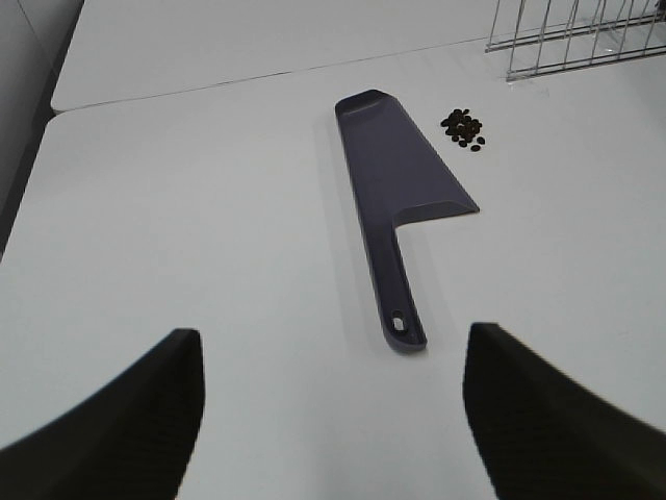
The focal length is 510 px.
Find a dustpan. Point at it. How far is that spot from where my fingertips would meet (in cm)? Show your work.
Where the fingertips would meet: at (330, 362), depth ~ 12.1 cm
Dustpan: at (401, 193), depth ~ 51.2 cm
Ahead = object depth - fingertip depth = 51.2 - 12.1 = 39.1 cm
Right of the fingertips ~ 7.0 cm
Down from the fingertips ~ -6.6 cm
Straight-line distance = sqrt(ahead**2 + right**2 + down**2) = sqrt(39.1**2 + 7.0**2 + (-6.6)**2) = 40.3 cm
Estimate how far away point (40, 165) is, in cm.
59.2
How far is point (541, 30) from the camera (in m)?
0.64
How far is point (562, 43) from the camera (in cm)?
68.1
